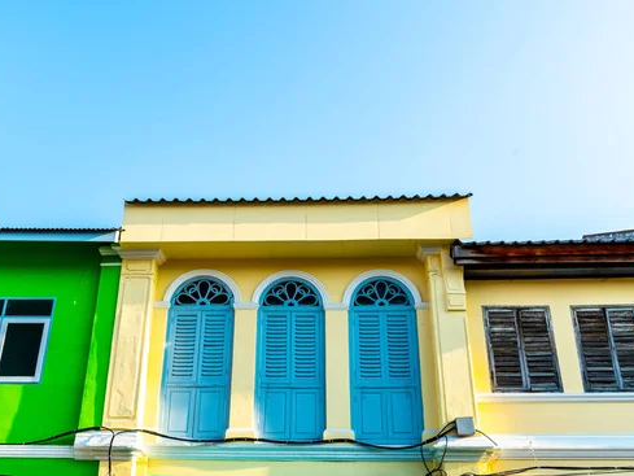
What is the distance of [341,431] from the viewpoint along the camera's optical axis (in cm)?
874

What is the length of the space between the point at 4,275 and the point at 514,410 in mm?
7308

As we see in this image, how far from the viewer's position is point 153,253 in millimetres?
9577

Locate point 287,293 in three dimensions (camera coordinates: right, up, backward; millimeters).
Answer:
(-426, -795, -9694)

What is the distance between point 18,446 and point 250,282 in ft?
12.1

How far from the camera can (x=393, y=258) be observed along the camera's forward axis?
988 cm

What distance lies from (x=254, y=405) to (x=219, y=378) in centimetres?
62

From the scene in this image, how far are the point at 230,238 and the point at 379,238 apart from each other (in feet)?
6.72

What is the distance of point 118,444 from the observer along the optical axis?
8321 millimetres

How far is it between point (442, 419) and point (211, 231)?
12.9 feet

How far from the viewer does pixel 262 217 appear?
955 centimetres

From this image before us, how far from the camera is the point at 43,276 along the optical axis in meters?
9.68

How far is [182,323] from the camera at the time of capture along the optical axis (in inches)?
372

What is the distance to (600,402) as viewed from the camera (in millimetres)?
8908

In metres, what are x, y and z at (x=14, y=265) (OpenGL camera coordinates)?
(-4.41, -0.40, -9.78)

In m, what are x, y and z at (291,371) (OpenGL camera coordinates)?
(-0.35, -1.80, -9.17)

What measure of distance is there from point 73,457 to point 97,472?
394 millimetres

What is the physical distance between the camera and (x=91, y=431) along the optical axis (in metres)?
8.46
